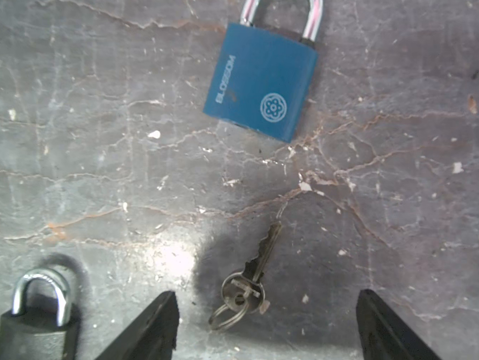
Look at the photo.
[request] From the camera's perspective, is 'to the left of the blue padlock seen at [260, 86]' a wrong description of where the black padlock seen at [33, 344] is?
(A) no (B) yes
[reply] (A)
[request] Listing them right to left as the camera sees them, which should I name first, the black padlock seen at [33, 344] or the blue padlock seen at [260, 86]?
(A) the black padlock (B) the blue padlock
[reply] (B)
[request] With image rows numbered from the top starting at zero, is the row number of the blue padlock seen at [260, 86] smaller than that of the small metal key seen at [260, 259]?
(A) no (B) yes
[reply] (B)
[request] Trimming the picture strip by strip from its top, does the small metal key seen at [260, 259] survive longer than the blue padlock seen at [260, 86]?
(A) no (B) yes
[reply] (B)
